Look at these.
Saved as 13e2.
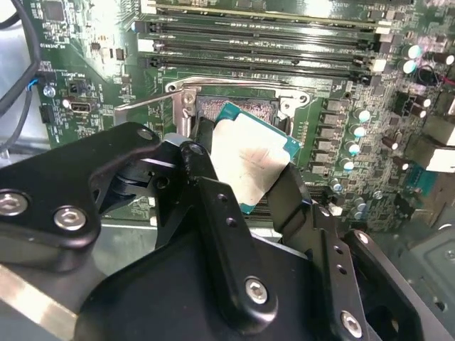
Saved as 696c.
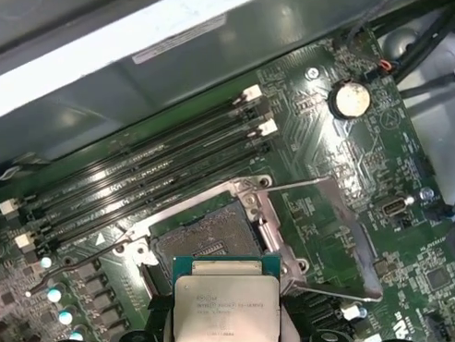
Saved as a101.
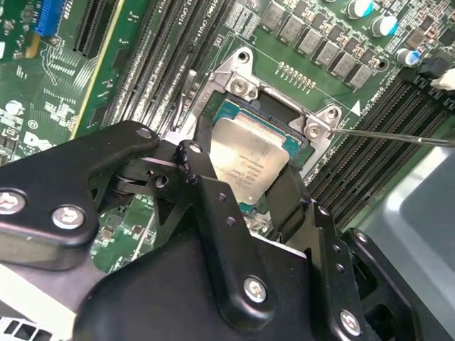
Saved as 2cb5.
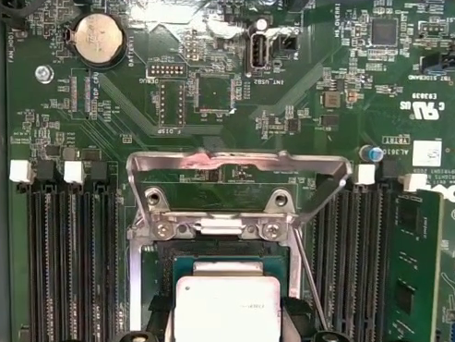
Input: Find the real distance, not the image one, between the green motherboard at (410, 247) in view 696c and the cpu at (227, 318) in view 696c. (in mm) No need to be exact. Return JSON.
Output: {"result_mm": 144}
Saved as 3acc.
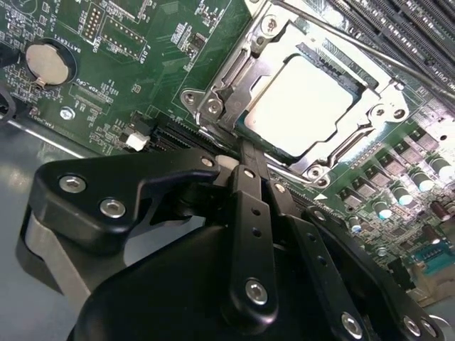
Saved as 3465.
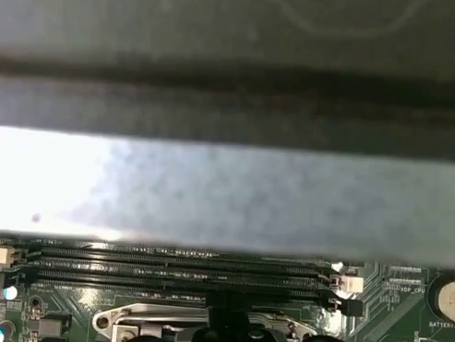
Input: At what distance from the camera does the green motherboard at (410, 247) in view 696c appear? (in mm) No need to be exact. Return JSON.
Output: {"result_mm": 232}
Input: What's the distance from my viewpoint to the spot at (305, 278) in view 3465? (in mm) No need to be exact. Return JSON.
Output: {"result_mm": 168}
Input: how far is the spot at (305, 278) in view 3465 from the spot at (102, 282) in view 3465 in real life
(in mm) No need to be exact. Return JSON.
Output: {"result_mm": 94}
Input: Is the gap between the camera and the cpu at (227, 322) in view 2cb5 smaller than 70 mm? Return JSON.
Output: {"result": false}
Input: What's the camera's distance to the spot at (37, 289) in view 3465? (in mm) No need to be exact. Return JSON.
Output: {"result_mm": 165}
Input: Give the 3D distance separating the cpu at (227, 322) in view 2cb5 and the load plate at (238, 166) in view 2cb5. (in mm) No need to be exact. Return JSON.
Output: {"result_mm": 64}
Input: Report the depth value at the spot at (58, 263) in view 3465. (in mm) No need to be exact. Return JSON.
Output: {"result_mm": 165}
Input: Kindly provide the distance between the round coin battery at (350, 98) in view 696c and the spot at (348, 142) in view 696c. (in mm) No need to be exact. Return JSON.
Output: {"result_mm": 26}
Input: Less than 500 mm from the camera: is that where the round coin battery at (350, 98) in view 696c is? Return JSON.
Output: {"result": true}
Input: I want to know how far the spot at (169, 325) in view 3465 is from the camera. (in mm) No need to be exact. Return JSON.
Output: {"result_mm": 162}
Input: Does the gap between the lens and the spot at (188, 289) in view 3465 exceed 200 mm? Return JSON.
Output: {"result": false}
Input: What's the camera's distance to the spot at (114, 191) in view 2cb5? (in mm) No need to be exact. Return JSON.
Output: {"result_mm": 156}
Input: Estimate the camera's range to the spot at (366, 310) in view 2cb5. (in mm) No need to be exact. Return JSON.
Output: {"result_mm": 169}
